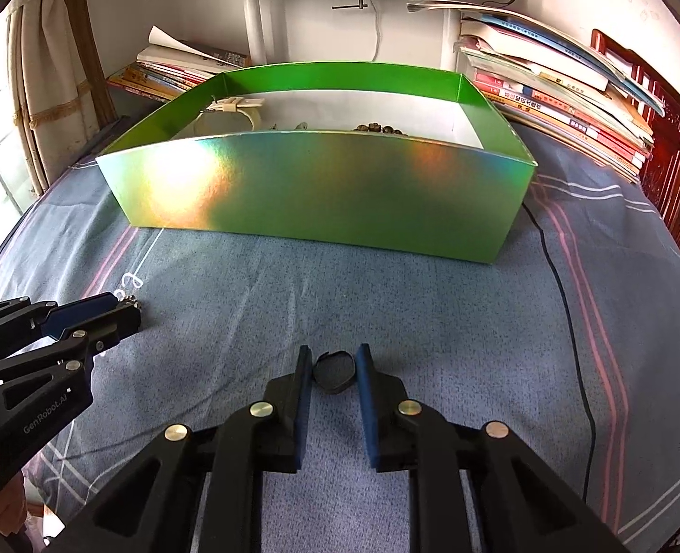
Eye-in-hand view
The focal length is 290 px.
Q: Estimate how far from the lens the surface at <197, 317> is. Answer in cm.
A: Somewhere near 14.3 cm.
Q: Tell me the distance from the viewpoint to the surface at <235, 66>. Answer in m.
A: Estimated at 0.369 m.
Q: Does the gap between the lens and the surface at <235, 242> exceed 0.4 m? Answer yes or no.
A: no
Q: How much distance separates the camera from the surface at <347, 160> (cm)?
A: Its depth is about 12.3 cm.
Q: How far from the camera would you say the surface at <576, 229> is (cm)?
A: Around 17.5 cm.
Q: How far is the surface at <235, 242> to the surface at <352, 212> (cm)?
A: About 7.9 cm, straight-line.
